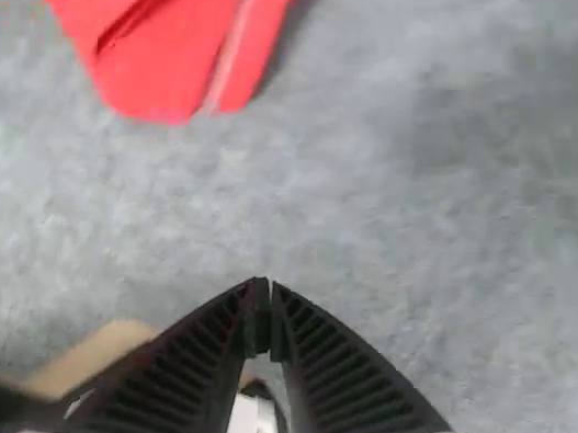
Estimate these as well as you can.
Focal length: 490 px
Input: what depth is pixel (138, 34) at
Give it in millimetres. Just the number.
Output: 174
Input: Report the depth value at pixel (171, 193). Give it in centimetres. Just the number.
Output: 20.3
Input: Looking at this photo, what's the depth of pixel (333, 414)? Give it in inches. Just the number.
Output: 3.4
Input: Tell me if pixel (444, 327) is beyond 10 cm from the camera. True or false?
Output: True.
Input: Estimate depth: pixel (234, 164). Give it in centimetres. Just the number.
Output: 19.9
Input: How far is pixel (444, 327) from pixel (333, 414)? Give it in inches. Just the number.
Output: 6.0
